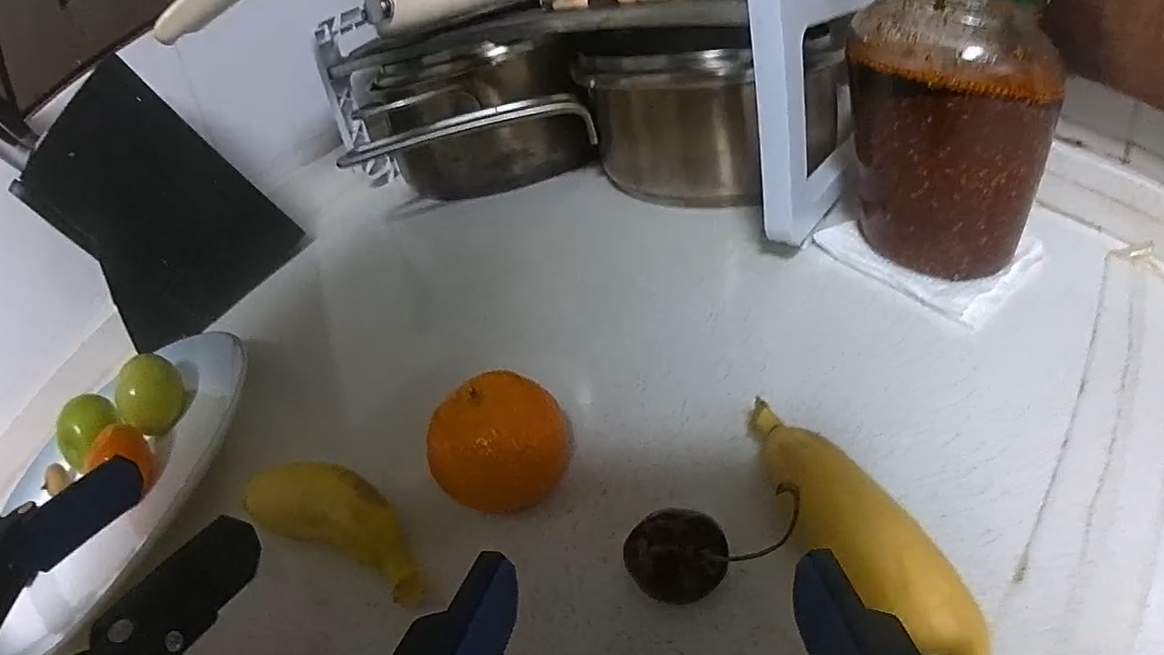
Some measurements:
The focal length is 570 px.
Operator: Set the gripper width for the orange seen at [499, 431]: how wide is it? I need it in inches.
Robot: I'd say 1.8 in.
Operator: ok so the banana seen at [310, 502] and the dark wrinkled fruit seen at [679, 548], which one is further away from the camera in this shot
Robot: The banana, it's more distant.
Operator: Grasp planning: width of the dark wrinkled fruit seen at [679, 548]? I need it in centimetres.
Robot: I'd estimate 2.7 cm.
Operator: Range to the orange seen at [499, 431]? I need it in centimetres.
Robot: Somewhere near 16.8 cm.
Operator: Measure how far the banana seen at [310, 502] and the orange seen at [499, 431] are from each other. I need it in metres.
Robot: Best guess: 0.077 m.
